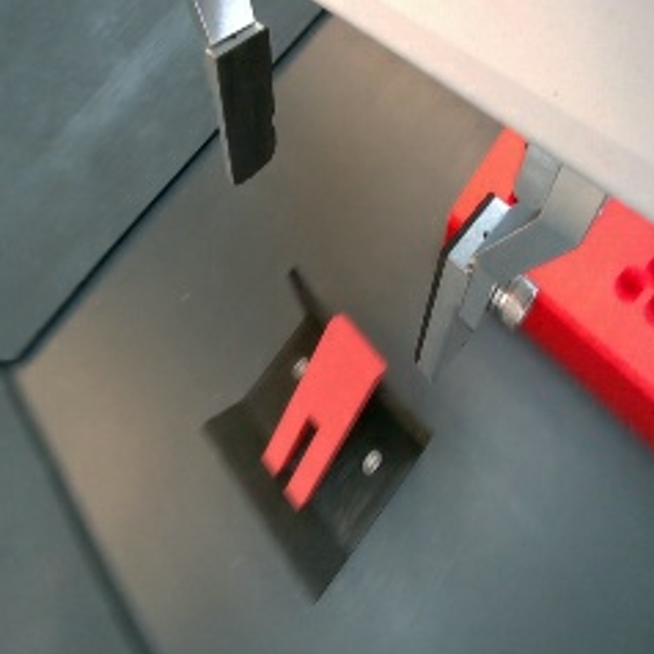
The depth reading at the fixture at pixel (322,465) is two hundred eighty-six millimetres.
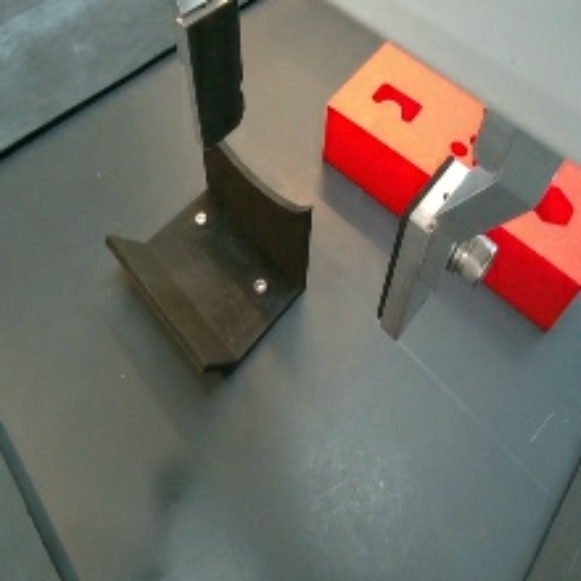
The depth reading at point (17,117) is three hundred ninety-eight millimetres.
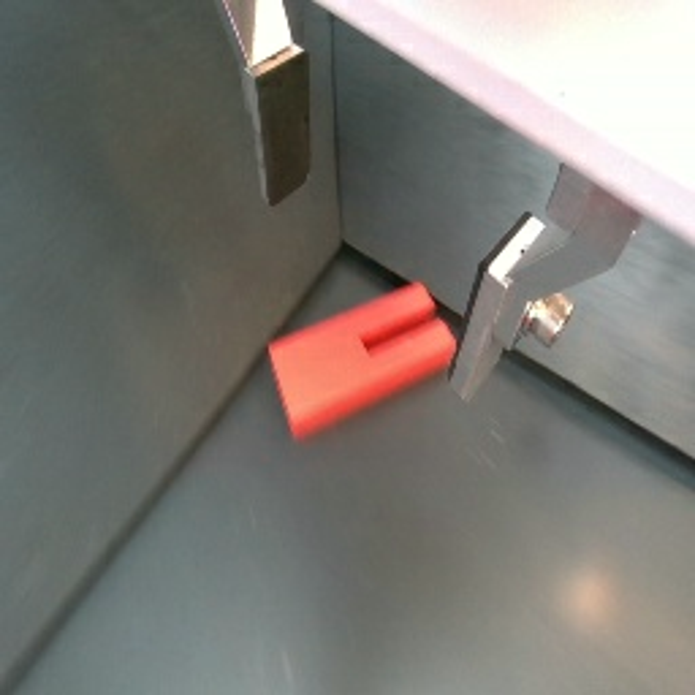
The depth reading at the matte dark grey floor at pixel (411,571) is two hundred one millimetres.
